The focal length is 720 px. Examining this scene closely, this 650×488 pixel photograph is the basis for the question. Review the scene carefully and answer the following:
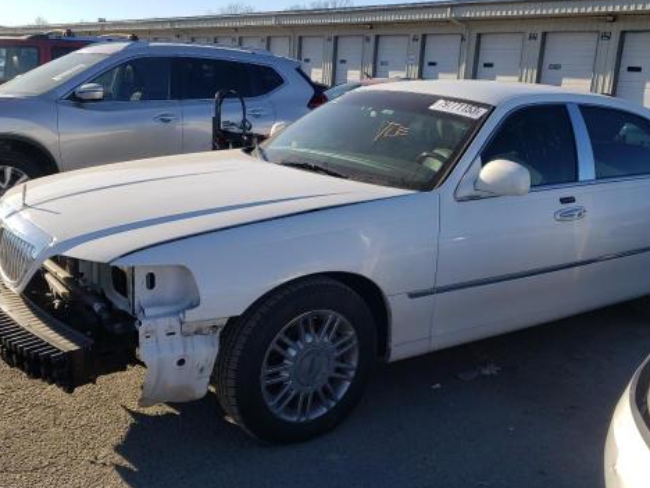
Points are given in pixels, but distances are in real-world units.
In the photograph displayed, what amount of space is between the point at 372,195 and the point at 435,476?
1.33 meters

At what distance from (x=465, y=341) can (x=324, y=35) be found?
26328 millimetres

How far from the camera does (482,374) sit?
169 inches

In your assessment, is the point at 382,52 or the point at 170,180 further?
the point at 382,52

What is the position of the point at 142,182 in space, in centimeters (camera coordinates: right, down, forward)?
(-94, -31, 373)

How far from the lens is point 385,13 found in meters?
25.2

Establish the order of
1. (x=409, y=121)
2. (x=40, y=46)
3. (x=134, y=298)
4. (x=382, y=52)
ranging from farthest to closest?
(x=382, y=52) > (x=40, y=46) > (x=409, y=121) > (x=134, y=298)

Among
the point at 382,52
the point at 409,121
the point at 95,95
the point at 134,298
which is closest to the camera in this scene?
the point at 134,298

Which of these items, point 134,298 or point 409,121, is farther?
point 409,121

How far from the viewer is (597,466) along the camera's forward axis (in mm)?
3350

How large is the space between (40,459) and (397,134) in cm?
245

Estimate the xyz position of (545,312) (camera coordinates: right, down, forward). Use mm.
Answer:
(1303, 402, 4196)

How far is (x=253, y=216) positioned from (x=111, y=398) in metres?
1.36

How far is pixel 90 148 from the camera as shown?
7026mm

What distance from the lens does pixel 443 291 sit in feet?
11.9

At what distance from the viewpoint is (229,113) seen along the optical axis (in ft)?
25.4

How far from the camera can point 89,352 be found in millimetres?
2833

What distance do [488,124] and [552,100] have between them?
25.2 inches

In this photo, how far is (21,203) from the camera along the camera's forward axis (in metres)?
3.57

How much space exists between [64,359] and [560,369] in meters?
3.01

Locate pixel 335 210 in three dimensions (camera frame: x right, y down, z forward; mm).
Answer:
(48, -152, 3271)

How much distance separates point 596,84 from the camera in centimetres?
1982
